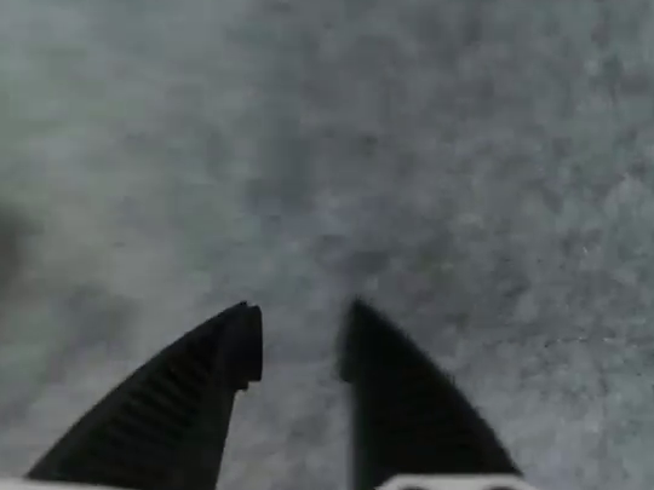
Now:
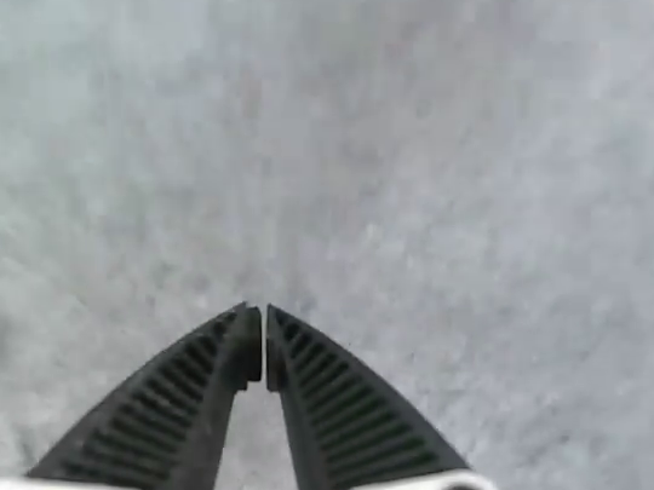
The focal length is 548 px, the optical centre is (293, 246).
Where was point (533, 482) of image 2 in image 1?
out of view
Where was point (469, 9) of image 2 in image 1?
out of view
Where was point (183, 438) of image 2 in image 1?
on the gripper
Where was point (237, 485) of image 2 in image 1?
out of view
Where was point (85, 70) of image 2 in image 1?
out of view
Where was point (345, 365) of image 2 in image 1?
on the gripper
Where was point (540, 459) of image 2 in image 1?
out of view
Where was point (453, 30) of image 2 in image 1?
out of view
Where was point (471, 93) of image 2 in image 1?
out of view
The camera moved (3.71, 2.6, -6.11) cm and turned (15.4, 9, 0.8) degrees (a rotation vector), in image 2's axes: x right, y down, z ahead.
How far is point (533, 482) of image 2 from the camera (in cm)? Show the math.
Same point in image 1: out of view, so can't triangulate
Depth by eye ≈ 22.3 cm
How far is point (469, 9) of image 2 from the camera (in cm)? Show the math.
Same point in image 1: out of view, so can't triangulate
Depth by eye ≈ 20.2 cm
